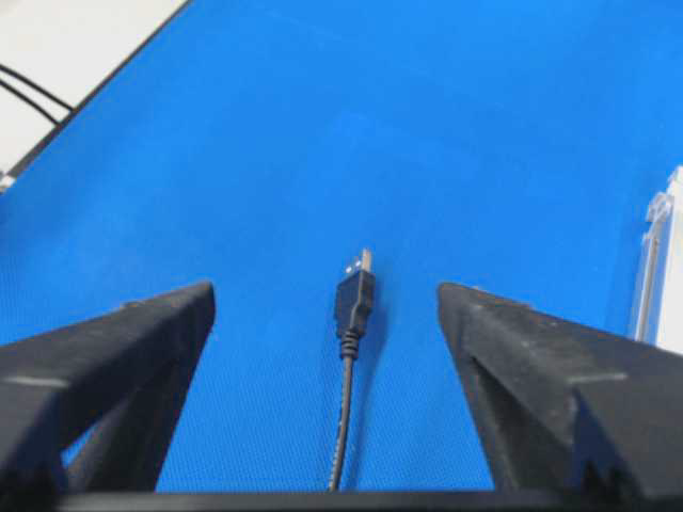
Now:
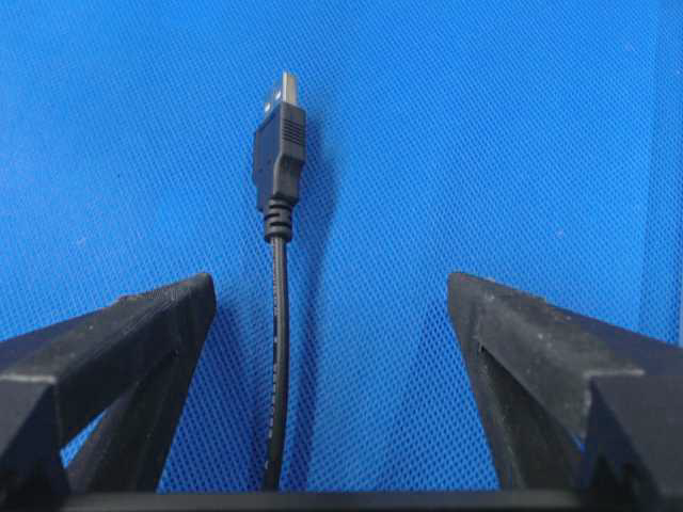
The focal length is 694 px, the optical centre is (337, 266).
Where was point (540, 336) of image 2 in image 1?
on the gripper
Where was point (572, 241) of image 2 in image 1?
hidden
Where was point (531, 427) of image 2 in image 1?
on the gripper
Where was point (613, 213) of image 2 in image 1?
hidden
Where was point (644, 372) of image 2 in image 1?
on the gripper
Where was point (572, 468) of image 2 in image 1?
on the gripper
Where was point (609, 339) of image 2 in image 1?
on the gripper
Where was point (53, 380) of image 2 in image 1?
on the gripper
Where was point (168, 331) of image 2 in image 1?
on the gripper
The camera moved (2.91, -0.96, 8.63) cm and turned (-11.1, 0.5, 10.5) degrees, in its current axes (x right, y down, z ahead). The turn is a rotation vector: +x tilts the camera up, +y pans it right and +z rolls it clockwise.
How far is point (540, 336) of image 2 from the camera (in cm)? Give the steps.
In image 1: it moves with the camera, so can't triangulate
Depth ≈ 11.3 cm
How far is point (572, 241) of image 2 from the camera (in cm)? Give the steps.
In image 1: hidden, so can't triangulate
Depth ≈ 17.6 cm
